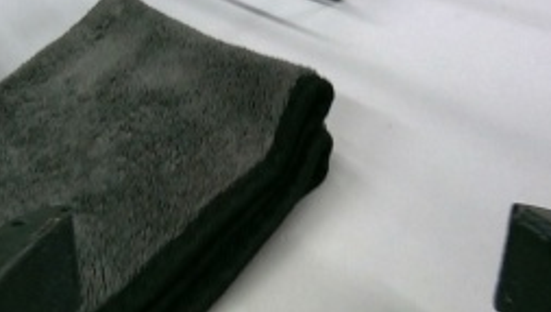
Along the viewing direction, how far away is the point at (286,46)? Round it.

0.23 meters

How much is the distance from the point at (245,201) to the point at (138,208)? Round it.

0.03 meters

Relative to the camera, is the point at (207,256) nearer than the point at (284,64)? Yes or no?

yes

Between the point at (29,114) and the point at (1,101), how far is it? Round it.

0.02 meters

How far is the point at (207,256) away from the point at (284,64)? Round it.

0.07 meters

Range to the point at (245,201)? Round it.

0.15 meters

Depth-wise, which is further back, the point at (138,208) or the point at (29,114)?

the point at (29,114)

